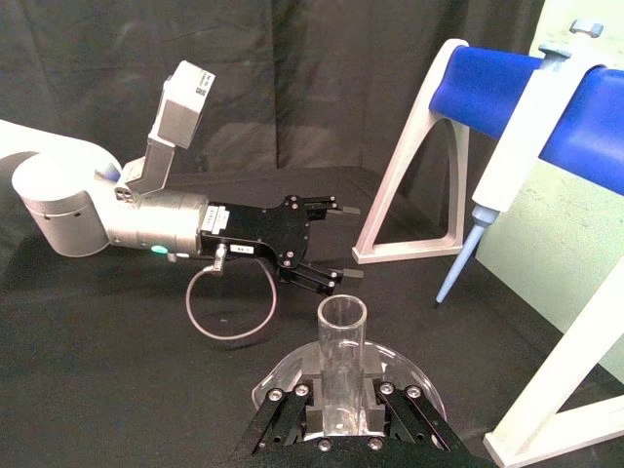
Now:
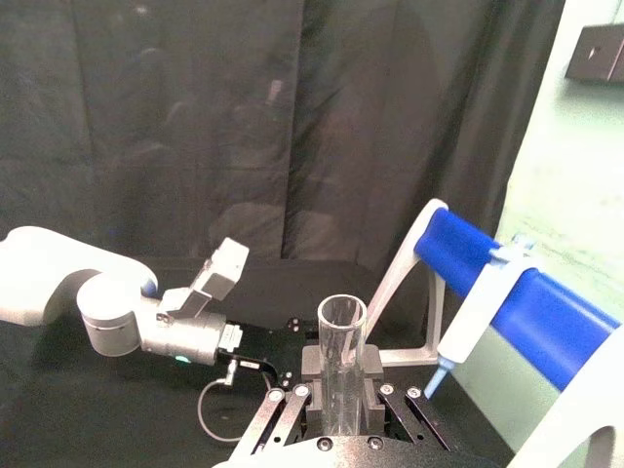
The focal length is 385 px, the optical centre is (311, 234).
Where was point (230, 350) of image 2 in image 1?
[216, 232]
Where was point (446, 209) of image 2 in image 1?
[466, 45]
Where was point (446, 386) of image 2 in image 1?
[472, 271]
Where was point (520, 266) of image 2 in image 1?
[582, 65]
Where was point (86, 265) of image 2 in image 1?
[23, 148]
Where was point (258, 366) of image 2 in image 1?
[252, 249]
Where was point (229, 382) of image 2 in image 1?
[218, 268]
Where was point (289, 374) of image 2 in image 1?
[290, 254]
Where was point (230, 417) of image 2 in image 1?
[229, 320]
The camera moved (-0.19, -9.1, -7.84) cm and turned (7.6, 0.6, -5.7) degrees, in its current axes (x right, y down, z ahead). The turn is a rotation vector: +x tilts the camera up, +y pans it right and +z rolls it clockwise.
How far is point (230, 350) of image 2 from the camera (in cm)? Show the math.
Match in image 1: (216, 232)
Lens distortion: small
Corrected for the turn = (216, 232) rotated by (-7.6, -0.6, 5.7) degrees = (209, 274)
Shift in y = 274 - 350 = -76 px
Pixels from centre = 274 - 234 = 40 px
Depth = (focal length * move down - pixels from centre * move ahead) / shift = (385 * (-9.1) - 40 * (-7.84)) / (-76) = (-3503.5 - (-313.6)) / (-76) = -3189.9 / (-76) = 42.0 cm
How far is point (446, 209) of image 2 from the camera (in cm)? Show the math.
Match in image 1: (466, 45)
Lens distortion: small
Corrected for the turn = (466, 45) rotated by (-7.6, -0.6, 5.7) degrees = (468, 120)
Shift in y = 120 - 209 = -89 px
Pixels from centre = 120 - 234 = -114 px
Depth = (focal length * move down - pixels from centre * move ahead) / shift = (385 * (-9.1) - (-114) * (-7.84)) / (-89) = (-3503.5 - 893.76) / (-89) = -4397.26 / (-89) = 49.4 cm
